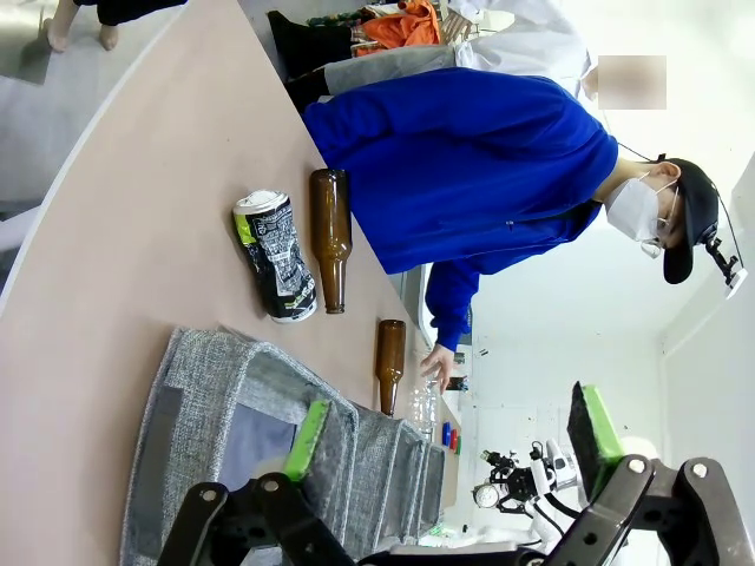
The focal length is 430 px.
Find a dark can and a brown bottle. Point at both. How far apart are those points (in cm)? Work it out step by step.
Dark can: pixel (263, 215), depth ≈ 38.2 cm
Brown bottle: pixel (328, 183), depth ≈ 53.9 cm
Difference across the image ≈ 8.0 cm
Depth difference = 53.9 − 38.2 = 15.7 cm
Total distance = √(difference across the image² + depth difference²) = √(8.0² + 15.7²) = 17.6 cm
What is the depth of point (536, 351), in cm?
351.2
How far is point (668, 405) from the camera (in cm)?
301.5
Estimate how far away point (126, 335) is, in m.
0.273
